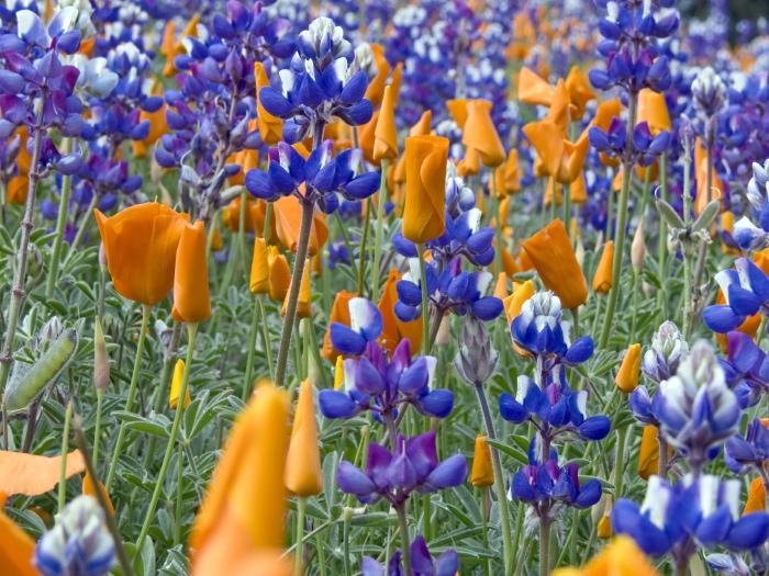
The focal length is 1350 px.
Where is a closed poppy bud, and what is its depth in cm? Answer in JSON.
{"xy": [304, 448], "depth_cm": 35.9}
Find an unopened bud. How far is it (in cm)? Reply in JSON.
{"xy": [100, 358], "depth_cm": 45.1}
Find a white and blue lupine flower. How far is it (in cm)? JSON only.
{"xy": [698, 406], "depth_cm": 31.4}
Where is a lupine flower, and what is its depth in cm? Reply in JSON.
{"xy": [401, 471], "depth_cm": 36.3}
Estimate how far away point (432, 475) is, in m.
0.367
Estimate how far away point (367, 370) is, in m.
0.371
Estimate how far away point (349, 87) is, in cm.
45.7
